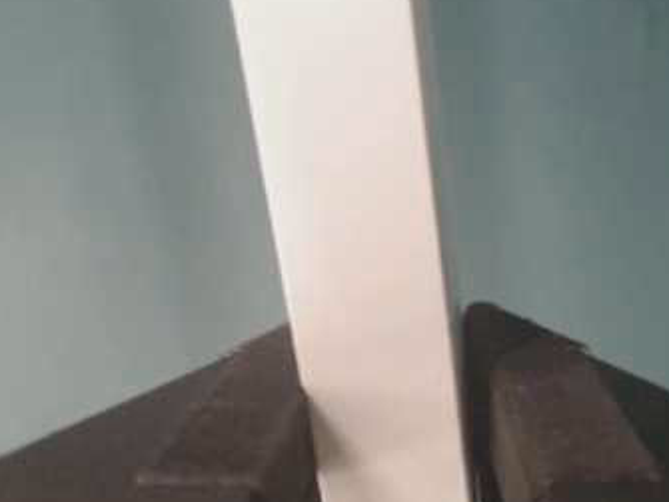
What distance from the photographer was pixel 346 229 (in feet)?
0.384

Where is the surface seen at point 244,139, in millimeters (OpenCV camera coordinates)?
(-24, -30, 349)

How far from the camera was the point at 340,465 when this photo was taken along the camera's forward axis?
12.6 cm

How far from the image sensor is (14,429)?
15.70 inches

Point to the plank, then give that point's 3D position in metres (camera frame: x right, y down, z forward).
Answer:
[352,225], at (0.002, -0.002, 0.117)

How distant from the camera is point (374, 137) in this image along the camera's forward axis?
114 millimetres

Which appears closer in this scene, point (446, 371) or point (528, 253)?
point (446, 371)

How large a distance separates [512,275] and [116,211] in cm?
11.1

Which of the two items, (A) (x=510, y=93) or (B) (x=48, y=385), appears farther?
(B) (x=48, y=385)

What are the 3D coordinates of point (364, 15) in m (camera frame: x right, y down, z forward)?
(0.003, -0.020, 0.110)

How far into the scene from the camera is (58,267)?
14.65 inches

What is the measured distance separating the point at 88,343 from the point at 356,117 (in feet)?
0.923

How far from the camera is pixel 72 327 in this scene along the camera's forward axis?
38.0 cm

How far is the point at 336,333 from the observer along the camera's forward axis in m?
0.121

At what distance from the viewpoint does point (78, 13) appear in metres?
0.339

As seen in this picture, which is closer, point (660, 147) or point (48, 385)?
point (660, 147)

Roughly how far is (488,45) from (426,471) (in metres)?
0.219

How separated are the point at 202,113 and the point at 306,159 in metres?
0.236
